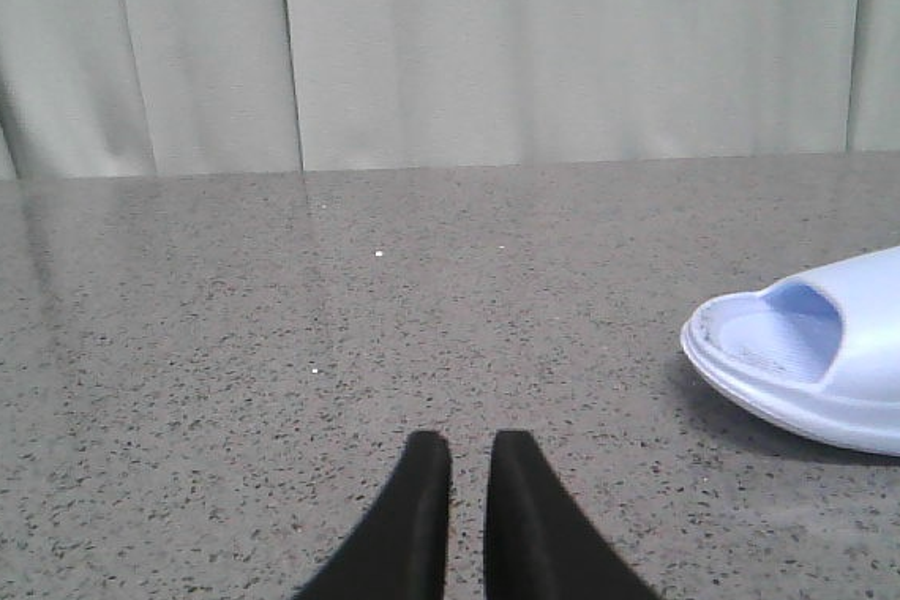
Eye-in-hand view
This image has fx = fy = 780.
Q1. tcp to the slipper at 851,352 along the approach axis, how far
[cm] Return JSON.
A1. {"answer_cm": 13.0}

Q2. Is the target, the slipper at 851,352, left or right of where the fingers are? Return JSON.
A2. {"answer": "right"}

